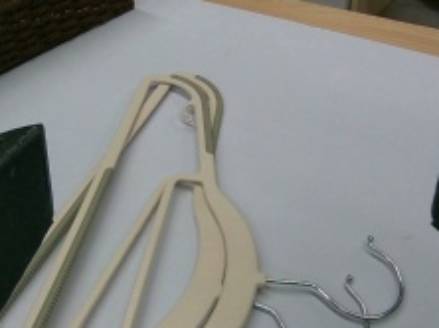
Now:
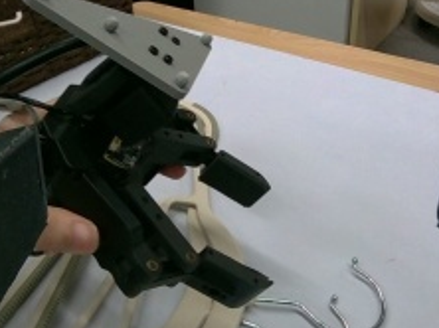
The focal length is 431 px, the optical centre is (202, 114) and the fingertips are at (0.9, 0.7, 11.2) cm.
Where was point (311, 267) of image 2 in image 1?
[325, 246]
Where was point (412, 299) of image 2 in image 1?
[430, 278]
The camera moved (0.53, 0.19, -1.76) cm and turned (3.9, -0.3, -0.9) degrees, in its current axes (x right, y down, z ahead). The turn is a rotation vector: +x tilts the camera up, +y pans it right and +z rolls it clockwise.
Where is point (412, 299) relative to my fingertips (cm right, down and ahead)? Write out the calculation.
Match in image 1: (430, 278)
Lens distortion: small
Without the rotation = (430, 278) rotated by (-3.9, 0.3, 0.9) degrees = (437, 317)
Disparity in x = 437 - 412 = 25 px
Pixels from centre = 437 - 202 = 235 px
Depth = (focal length * move right - pixels from centre * move ahead) / disparity = (431 * 0.53 - 235 * (-1.76)) / 25 = (228.43 - (-413.6)) / 25 = 642.03 / 25 = 25.7 cm
Right of the camera ≈ 12.6 cm
Down from the camera ≈ 11.2 cm
Offset = (right, down, depth) - fingertips = (12.6, 11.2, 25.7) - (0.9, 0.7, 11.2) = (11.7, 10.5, 14.5) cm
Would closing now pinch that exact spot? no
